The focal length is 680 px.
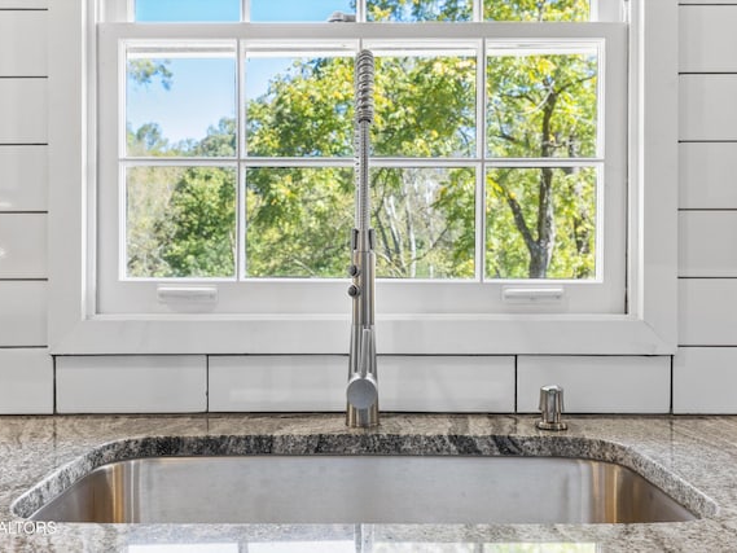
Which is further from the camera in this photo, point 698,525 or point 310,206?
point 310,206

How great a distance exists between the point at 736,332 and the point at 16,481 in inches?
46.6

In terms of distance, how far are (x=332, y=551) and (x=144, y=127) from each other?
949mm

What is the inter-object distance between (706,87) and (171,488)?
115cm

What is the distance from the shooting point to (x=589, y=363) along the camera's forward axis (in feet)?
4.04

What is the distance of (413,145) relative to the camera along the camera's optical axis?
1.32m

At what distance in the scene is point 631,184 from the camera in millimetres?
1273

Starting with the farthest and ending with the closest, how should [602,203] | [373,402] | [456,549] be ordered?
1. [602,203]
2. [373,402]
3. [456,549]

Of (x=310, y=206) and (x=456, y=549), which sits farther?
(x=310, y=206)

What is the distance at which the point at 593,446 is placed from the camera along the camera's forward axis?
3.49ft

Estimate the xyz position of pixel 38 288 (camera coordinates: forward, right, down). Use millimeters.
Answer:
(1216, -594, 21)

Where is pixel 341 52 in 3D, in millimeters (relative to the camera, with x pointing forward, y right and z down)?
(1311, -52, -430)

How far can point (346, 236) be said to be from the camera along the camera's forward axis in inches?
52.0

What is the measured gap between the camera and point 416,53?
4.30 feet

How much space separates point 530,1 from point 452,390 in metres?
0.75

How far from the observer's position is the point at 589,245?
1321 millimetres

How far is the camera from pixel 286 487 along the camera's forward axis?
1086 mm

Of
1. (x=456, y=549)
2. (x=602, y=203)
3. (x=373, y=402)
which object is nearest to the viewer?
(x=456, y=549)

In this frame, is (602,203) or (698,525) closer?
(698,525)

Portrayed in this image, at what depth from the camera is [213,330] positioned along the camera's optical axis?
3.97 ft

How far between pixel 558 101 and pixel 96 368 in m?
1.00

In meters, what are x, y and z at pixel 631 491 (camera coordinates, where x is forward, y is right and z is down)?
(1.01, 0.38, 0.31)

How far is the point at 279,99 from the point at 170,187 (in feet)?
0.88
